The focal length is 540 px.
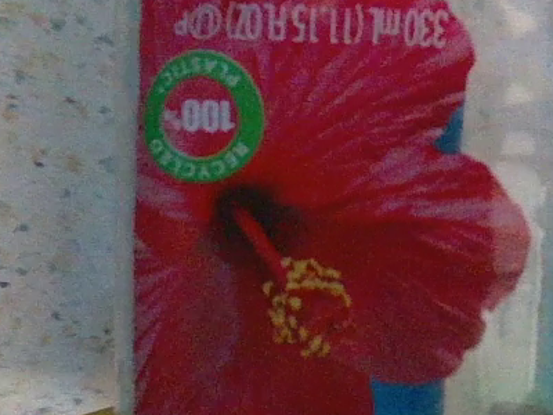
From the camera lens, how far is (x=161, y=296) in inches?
2.45

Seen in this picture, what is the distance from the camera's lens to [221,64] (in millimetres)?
60

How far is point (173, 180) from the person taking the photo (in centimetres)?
6.2

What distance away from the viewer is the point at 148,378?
62mm

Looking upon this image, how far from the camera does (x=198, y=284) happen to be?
6.1cm

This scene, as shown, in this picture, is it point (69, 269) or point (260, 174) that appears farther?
point (69, 269)

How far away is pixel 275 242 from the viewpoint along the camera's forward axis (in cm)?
6.0

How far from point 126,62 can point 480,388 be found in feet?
0.269

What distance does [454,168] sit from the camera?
6.0cm

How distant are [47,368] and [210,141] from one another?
0.070m

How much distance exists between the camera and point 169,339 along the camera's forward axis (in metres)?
0.061

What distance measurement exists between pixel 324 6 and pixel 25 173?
7.0 centimetres

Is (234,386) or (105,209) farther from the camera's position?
(105,209)

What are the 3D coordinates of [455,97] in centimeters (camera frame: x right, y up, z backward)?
(2.0, 1.2, -6.0)

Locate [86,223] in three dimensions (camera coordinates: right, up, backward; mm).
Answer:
(-36, -3, -104)

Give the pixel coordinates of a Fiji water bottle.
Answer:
(347, 248)
